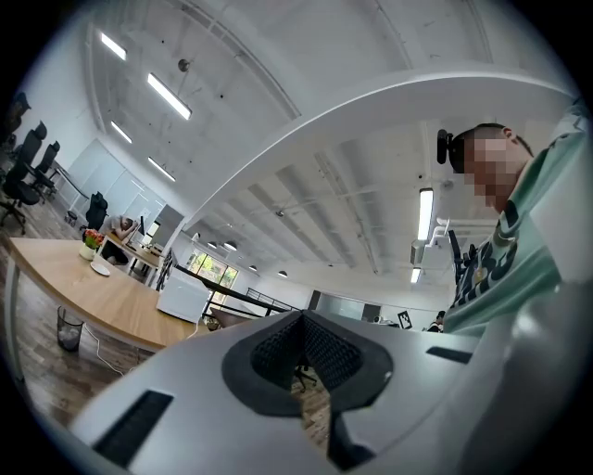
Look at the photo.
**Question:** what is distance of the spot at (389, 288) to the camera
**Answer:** About 493 cm from the camera.

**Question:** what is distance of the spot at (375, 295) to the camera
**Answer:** About 511 cm from the camera.

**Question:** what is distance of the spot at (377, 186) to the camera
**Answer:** About 229 cm from the camera.

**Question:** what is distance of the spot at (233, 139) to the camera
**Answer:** About 261 cm from the camera.

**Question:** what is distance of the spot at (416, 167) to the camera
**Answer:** About 167 cm from the camera.

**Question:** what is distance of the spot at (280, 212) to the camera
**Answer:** About 321 cm from the camera.

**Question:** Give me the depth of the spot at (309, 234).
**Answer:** 532 cm or so.

